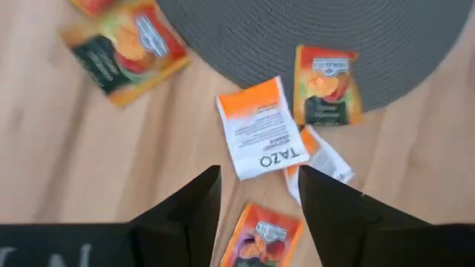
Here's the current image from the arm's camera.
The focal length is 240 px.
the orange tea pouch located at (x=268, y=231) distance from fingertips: 14.4 cm
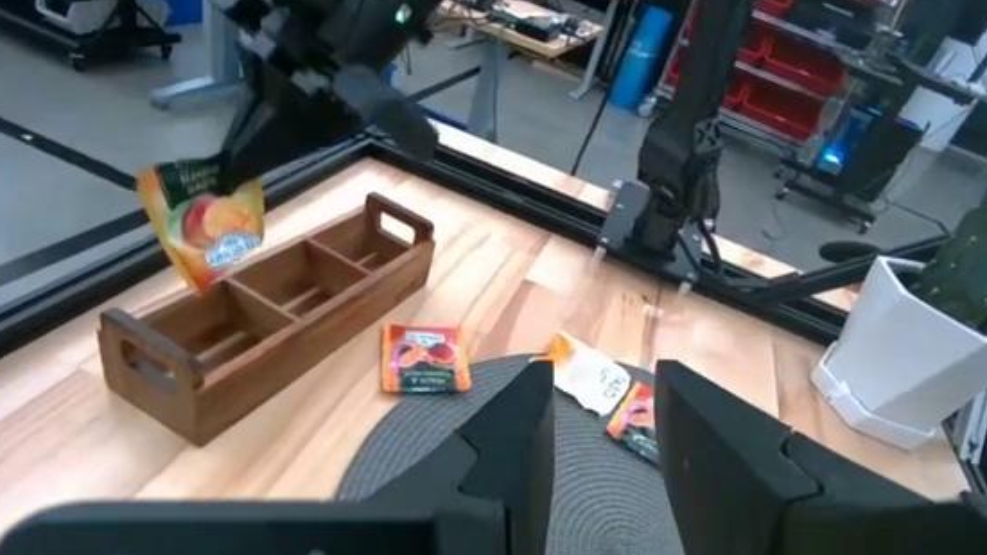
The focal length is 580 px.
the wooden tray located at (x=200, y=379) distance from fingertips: 30.0 cm
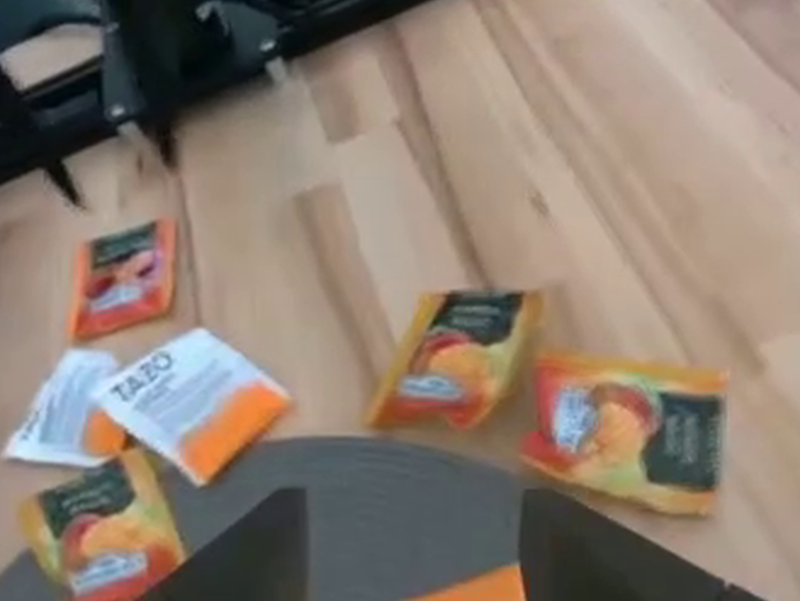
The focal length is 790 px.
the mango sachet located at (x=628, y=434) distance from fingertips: 22.3 cm
